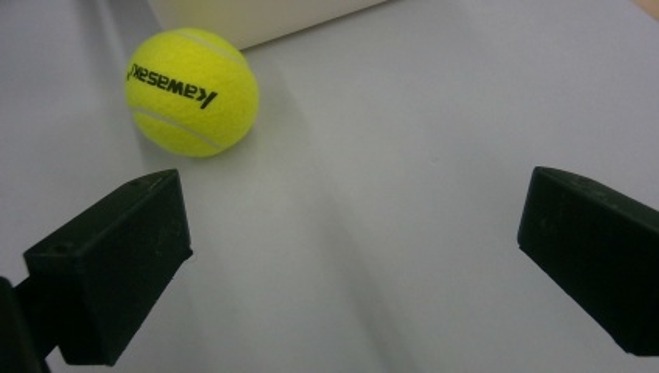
1. Work out how far the ball at pixel x=191, y=92 is from the spot at x=213, y=250. Measure in metres.
0.083 m
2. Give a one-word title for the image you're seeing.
Ball
3. Distance of the spot at x=195, y=131 from camera < 0.08 m? Yes or no?
No
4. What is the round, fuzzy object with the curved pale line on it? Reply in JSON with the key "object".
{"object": "tennis ball"}
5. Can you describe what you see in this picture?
A yellow tennis ball rests on a pale grey surface near a white object, with two black gripper fingers reaching in from the sides.
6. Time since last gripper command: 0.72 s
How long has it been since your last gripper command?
It has been 0.72 s since my last gripper command.
